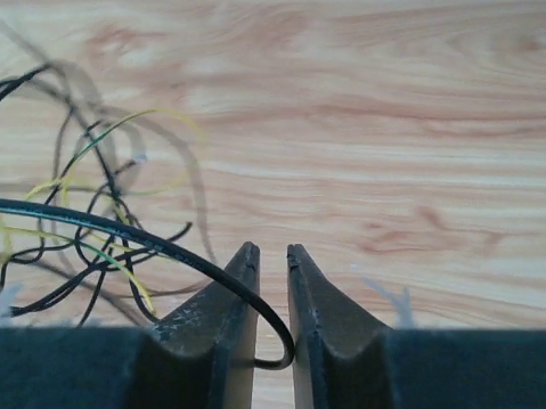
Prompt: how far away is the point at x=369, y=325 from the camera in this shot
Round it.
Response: 8 cm

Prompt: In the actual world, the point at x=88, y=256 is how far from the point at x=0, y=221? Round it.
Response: 7 cm

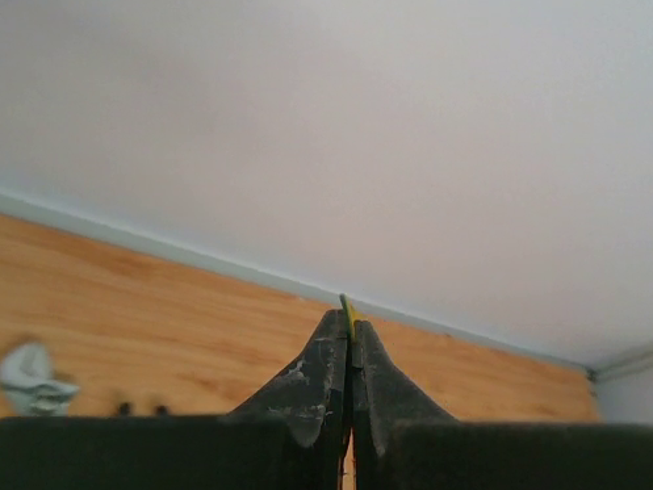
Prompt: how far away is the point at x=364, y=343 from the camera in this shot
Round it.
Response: 12 cm

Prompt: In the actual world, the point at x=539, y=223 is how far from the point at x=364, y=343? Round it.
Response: 54 cm

